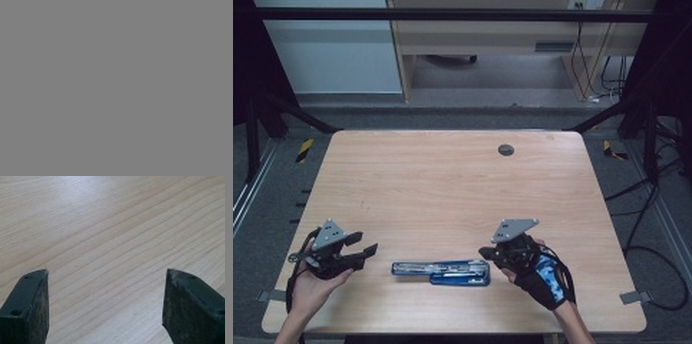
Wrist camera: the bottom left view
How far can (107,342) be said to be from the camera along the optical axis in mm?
163

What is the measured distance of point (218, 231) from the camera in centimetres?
24.1

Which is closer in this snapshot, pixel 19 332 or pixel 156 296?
pixel 19 332

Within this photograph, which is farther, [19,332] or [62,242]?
[62,242]

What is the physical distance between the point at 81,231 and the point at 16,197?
74 mm

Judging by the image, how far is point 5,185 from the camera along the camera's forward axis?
250 millimetres

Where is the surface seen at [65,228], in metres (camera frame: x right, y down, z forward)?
(-0.040, -0.027, 0.222)

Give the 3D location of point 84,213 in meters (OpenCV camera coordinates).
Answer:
(-0.026, -0.041, 0.236)

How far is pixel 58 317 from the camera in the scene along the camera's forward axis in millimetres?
169

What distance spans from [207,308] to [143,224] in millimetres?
164

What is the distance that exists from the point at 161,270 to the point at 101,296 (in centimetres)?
5.1

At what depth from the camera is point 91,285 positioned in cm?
18.9

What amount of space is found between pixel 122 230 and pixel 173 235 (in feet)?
0.141

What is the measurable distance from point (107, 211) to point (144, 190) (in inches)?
1.92

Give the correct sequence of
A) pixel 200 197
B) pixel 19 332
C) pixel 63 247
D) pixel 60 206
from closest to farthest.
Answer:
pixel 19 332 < pixel 63 247 < pixel 60 206 < pixel 200 197

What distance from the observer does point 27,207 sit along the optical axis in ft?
0.765

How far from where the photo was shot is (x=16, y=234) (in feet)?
0.693

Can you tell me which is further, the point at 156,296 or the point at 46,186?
the point at 46,186

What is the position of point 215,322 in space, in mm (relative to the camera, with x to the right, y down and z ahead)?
(27, 17, 73)

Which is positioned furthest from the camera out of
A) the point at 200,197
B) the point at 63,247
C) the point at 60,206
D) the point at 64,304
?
the point at 200,197

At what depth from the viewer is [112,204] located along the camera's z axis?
0.248 m

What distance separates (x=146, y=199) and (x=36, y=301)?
0.644 ft

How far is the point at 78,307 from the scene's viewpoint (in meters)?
0.176
